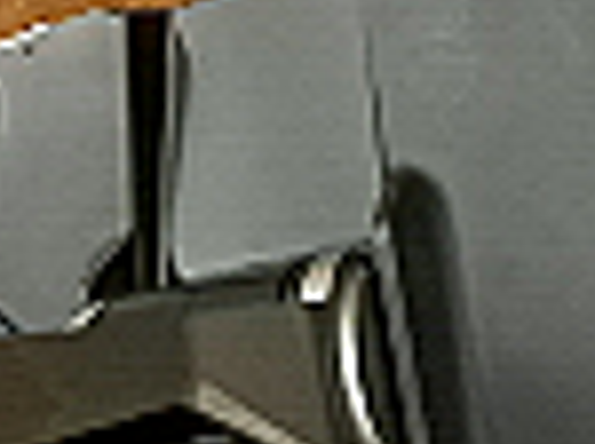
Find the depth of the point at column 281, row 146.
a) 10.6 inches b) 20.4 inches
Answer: b
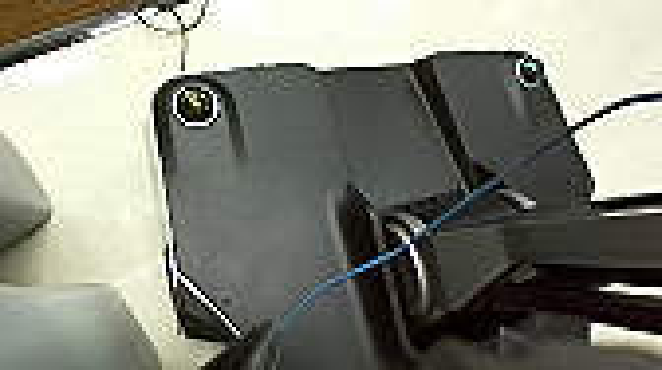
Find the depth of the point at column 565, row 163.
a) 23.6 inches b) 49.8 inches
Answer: a
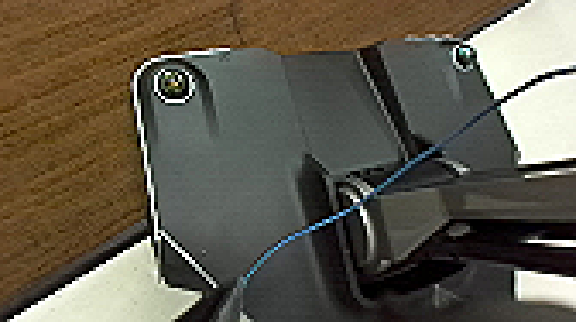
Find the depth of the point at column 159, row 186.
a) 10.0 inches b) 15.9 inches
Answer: b
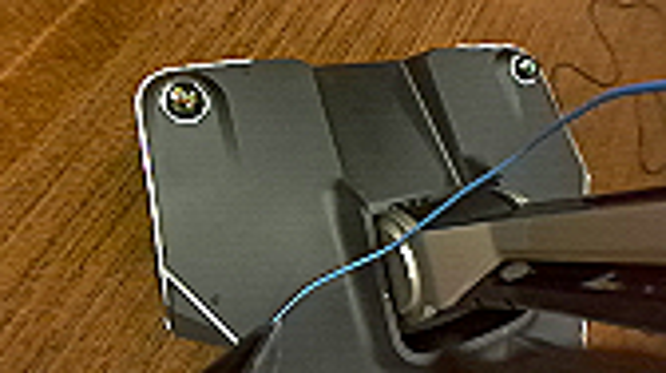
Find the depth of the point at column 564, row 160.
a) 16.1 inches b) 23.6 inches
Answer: b
